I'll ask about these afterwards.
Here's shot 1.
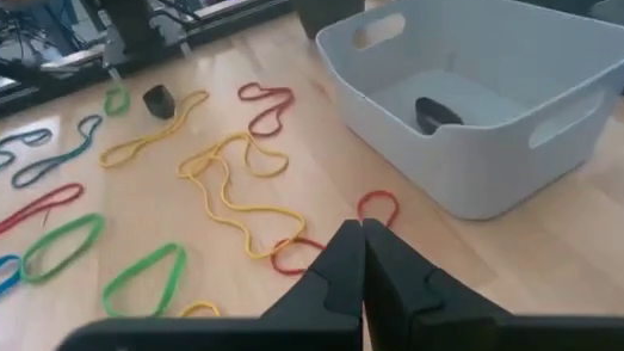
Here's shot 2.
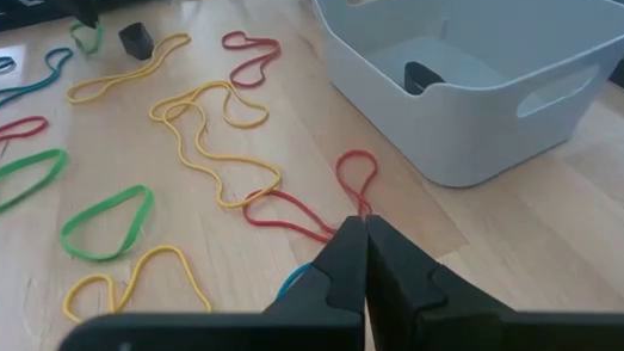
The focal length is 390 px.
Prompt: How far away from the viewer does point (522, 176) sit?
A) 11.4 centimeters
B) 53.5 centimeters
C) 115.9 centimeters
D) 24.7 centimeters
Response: D

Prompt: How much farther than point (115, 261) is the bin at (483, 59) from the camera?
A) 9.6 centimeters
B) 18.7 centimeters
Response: A

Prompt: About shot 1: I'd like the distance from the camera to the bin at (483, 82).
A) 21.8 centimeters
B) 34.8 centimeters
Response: B

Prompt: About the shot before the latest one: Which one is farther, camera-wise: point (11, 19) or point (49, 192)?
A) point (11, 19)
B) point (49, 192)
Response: A

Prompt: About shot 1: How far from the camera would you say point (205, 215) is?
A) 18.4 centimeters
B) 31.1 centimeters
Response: B

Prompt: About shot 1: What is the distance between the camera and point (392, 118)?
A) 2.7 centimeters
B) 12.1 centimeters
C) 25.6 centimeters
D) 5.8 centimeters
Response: C

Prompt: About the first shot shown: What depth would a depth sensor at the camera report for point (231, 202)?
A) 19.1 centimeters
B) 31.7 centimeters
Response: B

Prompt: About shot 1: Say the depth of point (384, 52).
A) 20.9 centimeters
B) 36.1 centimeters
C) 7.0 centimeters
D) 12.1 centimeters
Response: B

